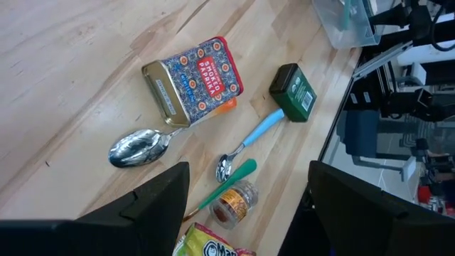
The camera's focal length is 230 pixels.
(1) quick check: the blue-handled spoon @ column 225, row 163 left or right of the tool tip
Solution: Left
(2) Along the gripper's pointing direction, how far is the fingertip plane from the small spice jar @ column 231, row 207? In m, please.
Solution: ~0.124 meters
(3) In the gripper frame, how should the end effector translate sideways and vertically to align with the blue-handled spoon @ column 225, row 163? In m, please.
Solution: Left: 0.017 meters, then down: 0.084 meters
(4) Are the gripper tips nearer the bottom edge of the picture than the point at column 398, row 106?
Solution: Yes
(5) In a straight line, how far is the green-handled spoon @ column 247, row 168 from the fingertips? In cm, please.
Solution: ~22.3 centimeters
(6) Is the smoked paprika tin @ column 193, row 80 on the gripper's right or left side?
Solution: Left
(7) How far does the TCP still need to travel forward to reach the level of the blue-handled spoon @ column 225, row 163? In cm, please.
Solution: ~16.5 centimeters
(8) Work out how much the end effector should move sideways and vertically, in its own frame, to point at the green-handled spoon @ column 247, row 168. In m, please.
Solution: Right: 0.014 meters, then down: 0.108 meters
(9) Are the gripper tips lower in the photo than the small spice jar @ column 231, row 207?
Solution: No
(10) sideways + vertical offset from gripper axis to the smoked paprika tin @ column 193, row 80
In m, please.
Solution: Left: 0.044 meters, then up: 0.026 meters
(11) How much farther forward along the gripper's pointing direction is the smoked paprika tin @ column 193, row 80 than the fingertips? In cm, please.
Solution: ~12.0 centimeters
